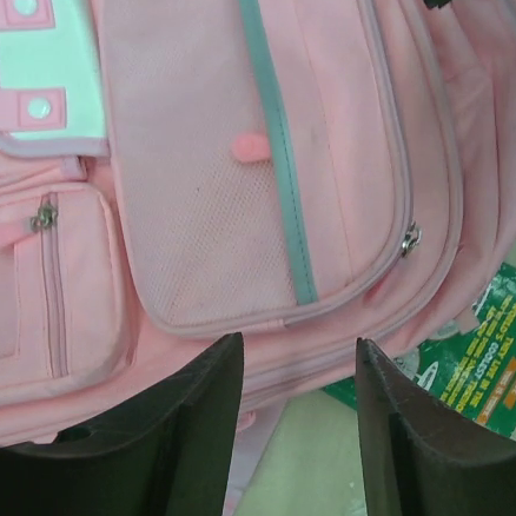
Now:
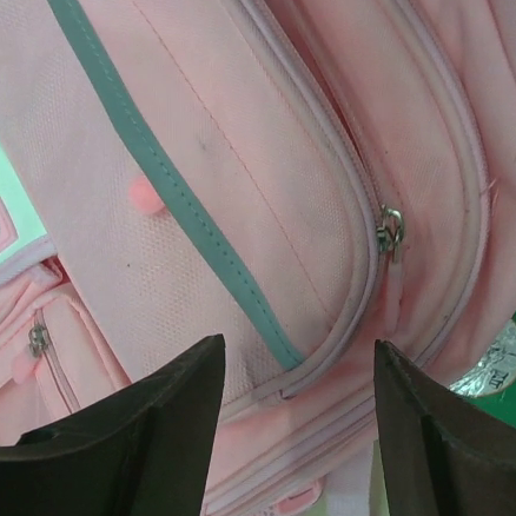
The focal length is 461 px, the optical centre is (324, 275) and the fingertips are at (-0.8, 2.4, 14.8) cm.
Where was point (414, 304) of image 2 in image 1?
[390, 295]
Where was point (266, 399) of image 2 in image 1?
[268, 322]
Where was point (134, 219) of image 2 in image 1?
[222, 159]
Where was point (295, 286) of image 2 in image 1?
[335, 248]
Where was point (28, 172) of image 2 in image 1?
[118, 85]
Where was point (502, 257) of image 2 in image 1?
[452, 288]
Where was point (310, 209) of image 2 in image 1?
[368, 205]
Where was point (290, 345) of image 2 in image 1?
[313, 286]
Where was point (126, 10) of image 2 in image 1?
[293, 31]
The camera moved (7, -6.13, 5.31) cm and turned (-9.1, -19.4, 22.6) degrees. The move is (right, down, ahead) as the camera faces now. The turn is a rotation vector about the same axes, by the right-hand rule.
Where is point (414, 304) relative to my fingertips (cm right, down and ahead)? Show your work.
Match in image 1: (390, 295)
Lens distortion: small
With the camera's turn undone = (390, 295) rotated by (9.1, 19.4, -22.6) degrees = (550, 157)
Shift in y = 157 - 304 = -147 px
Pixels from centre = 157 - 275 = -118 px
Depth = (focal length × move down - pixels from centre × move ahead) / shift = (461 × (-6.13) - (-118) × 5.31) / (-147) = (-2825.93 - (-626.58)) / (-147) = -2199.35 / (-147) = 15.0 cm
Right of the camera = (x - centre x) × depth / focal length = (414 - 324) × 15.0 / 461 = 2.9 cm
Down from the camera = (y - centre y) × depth / focal length = (304 - 275) × 15.0 / 461 = 0.9 cm
Offset = (right, down, depth) - fingertips = (2.9, 0.9, 15.0) - (-0.8, 2.4, 14.8) = (3.7, -1.5, 0.2) cm
If I closed now, would that point be between the fingertips? maybe
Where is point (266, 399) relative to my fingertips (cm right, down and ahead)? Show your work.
Match in image 1: (268, 322)
Lens distortion: small
With the camera's turn undone = (268, 322) rotated by (9.1, 19.4, -22.6) degrees = (430, 237)
Shift in x = 430 - 266 = 164 px
Pixels from centre = 430 - 324 = 106 px
Depth = (focal length × move right - pixels from centre × move ahead) / shift = (461 × 7 - 106 × 5.31) / 164 = (3227 - 562.86) / 164 = 2664.14 / 164 = 16.2 cm
Right of the camera = (x - centre x) × depth / focal length = (266 - 324) × 16.2 / 461 = -2.0 cm
Down from the camera = (y - centre y) × depth / focal length = (399 - 275) × 16.2 / 461 = 4.4 cm
Offset = (right, down, depth) - fingertips = (-2.0, 4.4, 16.2) - (-0.8, 2.4, 14.8) = (-1.2, 2.0, 1.4) cm
If I closed now, would that point be between the fingertips? no
